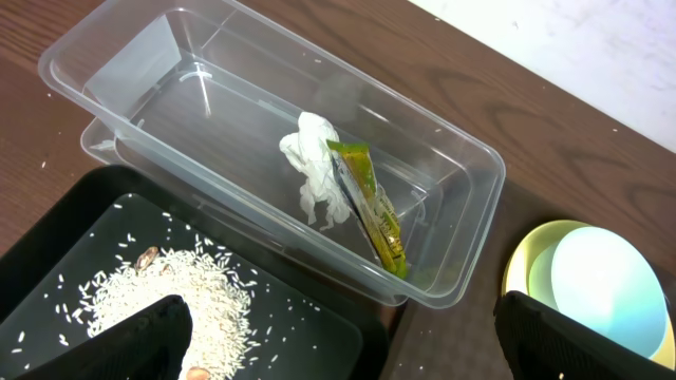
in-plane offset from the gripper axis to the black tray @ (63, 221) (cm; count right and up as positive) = -21.9, -6.8
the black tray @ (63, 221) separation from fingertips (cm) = 28.0
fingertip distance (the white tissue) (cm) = 22.0
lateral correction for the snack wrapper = right
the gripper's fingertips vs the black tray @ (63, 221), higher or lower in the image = lower
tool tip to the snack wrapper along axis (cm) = 19.1
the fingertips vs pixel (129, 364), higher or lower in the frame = higher
